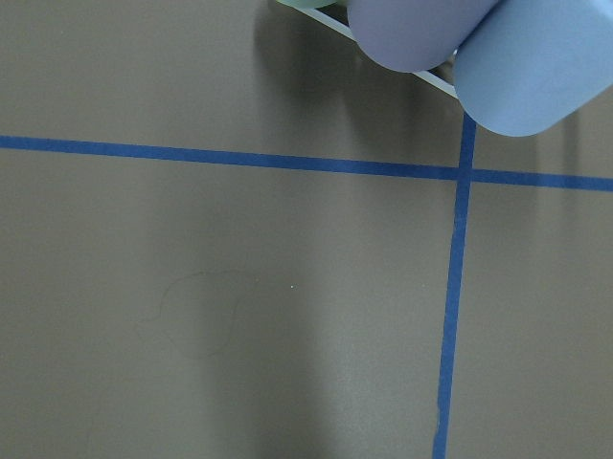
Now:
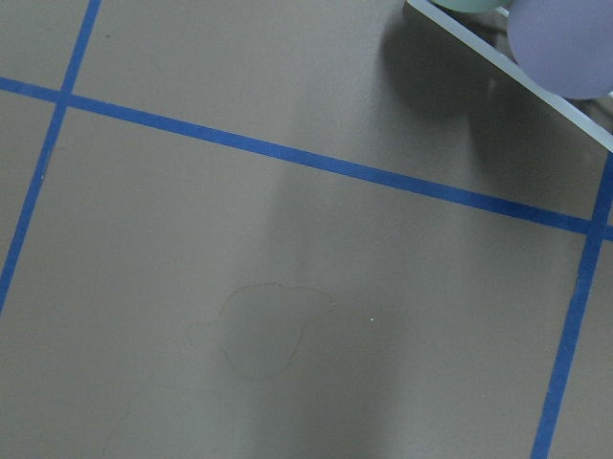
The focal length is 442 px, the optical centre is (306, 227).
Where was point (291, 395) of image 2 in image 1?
[236, 364]
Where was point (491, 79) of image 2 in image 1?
[356, 56]
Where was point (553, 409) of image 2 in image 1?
[451, 330]
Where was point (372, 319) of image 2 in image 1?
[292, 287]
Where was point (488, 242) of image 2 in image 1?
[377, 202]
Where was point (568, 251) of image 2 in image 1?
[444, 197]
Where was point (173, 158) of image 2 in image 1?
[86, 177]
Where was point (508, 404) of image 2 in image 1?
[415, 333]
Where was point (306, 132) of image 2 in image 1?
[202, 132]
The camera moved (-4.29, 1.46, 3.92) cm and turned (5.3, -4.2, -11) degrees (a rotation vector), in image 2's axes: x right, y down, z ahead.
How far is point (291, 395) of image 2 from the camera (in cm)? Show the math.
Same point in image 1: (236, 364)
Lens distortion: small
Without the rotation = (236, 364) rotated by (-5.3, 4.2, 11) degrees = (238, 395)
Shift in x = 238 − 291 = -53 px
Pixels from centre = 238 − 306 = -68 px
Depth = (focal length × move right − pixels from centre × move ahead) / shift = (442 × (-4.29) − (-68) × 3.92) / (-53) = (-1896.18 − (-266.56)) / (-53) = -1629.62 / (-53) = 30.7 cm
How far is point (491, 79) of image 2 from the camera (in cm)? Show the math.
Same point in image 1: (356, 56)
Lens distortion: small
Without the rotation = (356, 56) rotated by (-5.3, 4.2, 11) degrees = (414, 115)
Shift in x = 414 − 491 = -77 px
Pixels from centre = 414 − 306 = 108 px
Depth = (focal length × move right − pixels from centre × move ahead) / shift = (442 × (-4.29) − 108 × 3.92) / (-77) = (-1896.18 − 423.36) / (-77) = -2319.54 / (-77) = 30.1 cm
